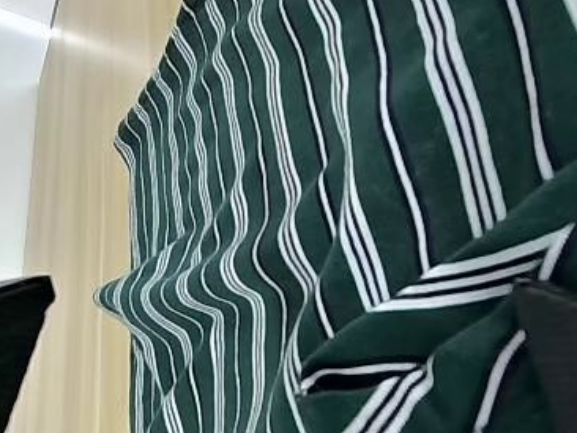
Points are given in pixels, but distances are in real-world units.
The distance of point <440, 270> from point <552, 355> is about 3.7 cm.
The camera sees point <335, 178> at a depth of 16.1 cm.
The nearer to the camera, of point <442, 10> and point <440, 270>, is point <440, 270>.
